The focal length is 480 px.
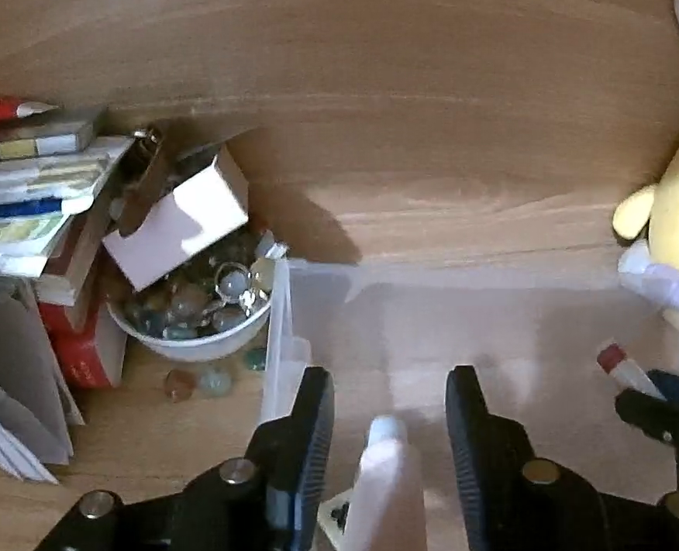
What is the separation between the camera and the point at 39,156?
0.20 metres

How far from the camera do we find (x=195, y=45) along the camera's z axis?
234 mm

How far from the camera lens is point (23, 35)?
20.4 centimetres

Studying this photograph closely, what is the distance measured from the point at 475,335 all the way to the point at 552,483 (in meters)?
0.22

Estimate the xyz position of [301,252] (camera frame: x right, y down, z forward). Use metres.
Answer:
(-0.028, -0.017, 0.340)

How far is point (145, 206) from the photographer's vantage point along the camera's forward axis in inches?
8.09

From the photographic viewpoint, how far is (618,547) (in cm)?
6.0

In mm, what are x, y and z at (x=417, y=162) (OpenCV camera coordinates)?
(51, -76, 308)

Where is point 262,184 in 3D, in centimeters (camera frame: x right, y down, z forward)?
(-5.1, -5.9, 30.2)

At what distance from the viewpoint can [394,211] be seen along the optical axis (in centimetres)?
33.2

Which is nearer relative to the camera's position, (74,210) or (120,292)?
(74,210)

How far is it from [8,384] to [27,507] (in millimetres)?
87

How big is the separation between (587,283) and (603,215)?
5.62 inches

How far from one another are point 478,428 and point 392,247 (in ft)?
0.87

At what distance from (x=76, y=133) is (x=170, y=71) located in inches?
2.60

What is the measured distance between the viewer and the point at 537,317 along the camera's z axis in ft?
0.90

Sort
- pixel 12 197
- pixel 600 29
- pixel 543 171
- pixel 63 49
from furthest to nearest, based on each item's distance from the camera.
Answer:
1. pixel 543 171
2. pixel 600 29
3. pixel 63 49
4. pixel 12 197

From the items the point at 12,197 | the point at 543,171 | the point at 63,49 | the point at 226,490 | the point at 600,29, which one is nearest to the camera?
the point at 226,490

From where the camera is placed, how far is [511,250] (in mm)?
373

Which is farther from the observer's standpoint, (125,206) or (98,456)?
(98,456)

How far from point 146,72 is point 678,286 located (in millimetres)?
356

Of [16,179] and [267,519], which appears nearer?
[267,519]

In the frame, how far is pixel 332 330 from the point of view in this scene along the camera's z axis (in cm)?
27.6
